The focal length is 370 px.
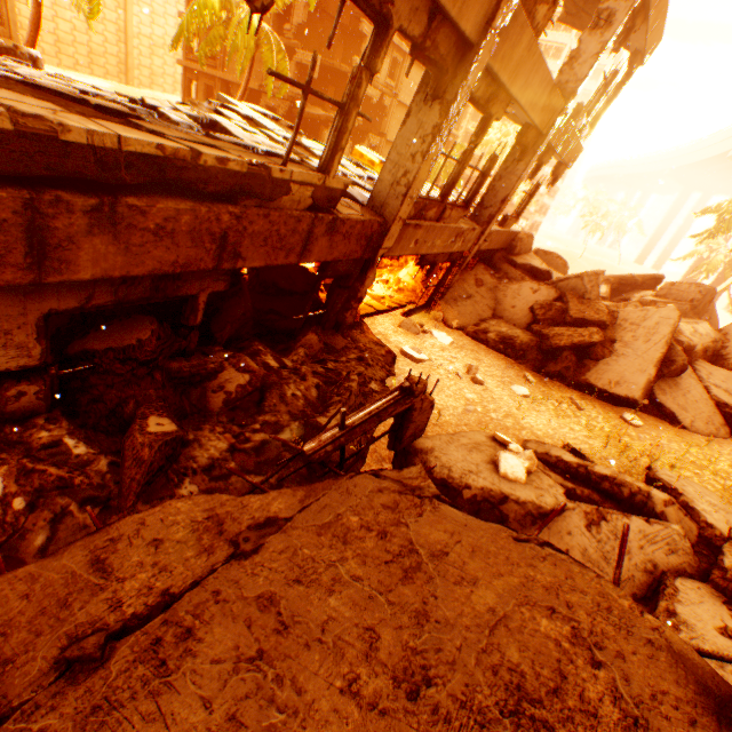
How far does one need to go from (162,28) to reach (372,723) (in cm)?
8753

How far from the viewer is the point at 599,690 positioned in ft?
5.25

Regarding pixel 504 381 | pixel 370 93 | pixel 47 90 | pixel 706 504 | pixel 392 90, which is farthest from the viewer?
pixel 392 90

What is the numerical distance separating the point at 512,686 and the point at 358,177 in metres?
8.22

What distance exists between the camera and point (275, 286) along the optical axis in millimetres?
7398

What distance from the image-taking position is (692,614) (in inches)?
141

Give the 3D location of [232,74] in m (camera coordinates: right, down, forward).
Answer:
(-10.52, -22.99, 28.91)

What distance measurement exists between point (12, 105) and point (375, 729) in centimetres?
390

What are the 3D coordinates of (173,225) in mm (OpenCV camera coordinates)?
(-1668, -1213, 3168)

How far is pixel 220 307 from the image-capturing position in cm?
508

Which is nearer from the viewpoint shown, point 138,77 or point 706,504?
point 706,504

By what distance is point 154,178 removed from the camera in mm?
2910

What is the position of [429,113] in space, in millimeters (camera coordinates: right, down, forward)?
(881, -3499, 5078)

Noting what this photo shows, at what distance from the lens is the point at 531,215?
200 ft

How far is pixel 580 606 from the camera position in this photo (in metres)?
1.95

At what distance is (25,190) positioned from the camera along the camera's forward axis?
2.33m

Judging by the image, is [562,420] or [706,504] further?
[562,420]

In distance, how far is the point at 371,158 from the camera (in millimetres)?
11531

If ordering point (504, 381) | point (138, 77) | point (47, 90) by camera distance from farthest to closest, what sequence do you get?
point (138, 77), point (504, 381), point (47, 90)

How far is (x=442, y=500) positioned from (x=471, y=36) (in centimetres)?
529

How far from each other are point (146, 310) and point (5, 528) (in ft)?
8.65

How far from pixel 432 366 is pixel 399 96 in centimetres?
3354

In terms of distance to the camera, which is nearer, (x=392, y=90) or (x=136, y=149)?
(x=136, y=149)
